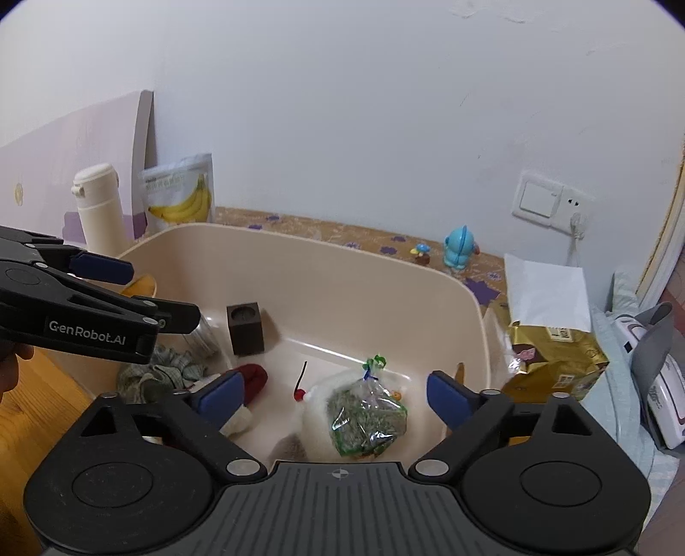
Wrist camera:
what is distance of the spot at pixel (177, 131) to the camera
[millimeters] 573mm
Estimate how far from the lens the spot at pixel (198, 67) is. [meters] 0.479m
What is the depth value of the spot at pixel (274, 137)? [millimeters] 549mm
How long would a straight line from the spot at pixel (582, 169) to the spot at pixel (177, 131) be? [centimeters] 83.7cm
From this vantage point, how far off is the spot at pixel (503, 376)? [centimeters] 27.2cm
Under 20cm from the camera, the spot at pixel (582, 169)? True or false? false
